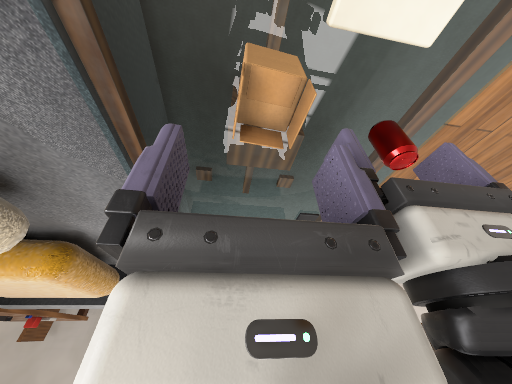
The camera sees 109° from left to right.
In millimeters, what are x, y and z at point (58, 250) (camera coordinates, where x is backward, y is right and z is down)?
(-816, -871, 258)

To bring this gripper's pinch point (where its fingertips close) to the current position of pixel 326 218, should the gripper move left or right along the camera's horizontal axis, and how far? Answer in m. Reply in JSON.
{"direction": "right", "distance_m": 0.046}

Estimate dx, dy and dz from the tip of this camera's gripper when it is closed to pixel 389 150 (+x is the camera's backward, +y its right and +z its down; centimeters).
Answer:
(-27.5, 29.0, -6.7)

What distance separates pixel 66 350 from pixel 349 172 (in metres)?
3.866

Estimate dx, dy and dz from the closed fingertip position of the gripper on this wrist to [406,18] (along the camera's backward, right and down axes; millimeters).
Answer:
(-160, 234, -247)

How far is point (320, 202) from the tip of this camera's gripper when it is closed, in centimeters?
5.5

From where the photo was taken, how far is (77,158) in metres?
0.575

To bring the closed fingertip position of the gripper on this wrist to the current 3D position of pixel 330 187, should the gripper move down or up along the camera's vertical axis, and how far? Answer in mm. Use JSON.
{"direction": "down", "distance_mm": 21}

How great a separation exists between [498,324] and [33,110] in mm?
794

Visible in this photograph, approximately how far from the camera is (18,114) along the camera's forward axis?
45.9 cm

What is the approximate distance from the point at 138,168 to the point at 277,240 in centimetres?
6.8

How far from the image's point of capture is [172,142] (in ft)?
0.320

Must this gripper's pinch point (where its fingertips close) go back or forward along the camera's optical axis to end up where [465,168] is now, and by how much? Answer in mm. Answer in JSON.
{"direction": "forward", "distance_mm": 29}

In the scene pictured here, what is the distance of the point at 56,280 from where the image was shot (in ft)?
2.689

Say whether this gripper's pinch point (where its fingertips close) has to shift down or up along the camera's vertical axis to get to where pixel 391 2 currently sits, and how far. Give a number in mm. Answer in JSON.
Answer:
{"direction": "up", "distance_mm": 257}

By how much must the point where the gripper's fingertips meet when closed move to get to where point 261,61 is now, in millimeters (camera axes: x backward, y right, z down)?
(-155, 7, -176)

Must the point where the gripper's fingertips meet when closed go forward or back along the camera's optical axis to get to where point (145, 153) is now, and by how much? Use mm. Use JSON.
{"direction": "back", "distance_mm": 40}

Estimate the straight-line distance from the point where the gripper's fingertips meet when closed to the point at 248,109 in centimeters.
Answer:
22.9

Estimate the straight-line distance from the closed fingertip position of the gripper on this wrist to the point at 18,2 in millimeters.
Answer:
519

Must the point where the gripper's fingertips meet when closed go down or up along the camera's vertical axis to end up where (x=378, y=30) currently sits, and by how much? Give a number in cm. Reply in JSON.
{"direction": "up", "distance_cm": 23.7}
